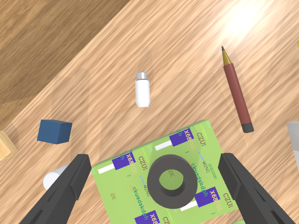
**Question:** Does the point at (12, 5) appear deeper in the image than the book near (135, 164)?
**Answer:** yes

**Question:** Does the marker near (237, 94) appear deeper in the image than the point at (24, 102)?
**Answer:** no

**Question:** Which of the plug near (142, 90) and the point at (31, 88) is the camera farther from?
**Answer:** the point at (31, 88)

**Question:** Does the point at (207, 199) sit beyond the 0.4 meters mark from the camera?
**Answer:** no

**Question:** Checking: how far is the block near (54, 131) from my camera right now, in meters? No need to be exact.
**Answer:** 0.23 meters

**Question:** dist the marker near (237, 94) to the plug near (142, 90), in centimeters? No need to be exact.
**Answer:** 13 centimeters

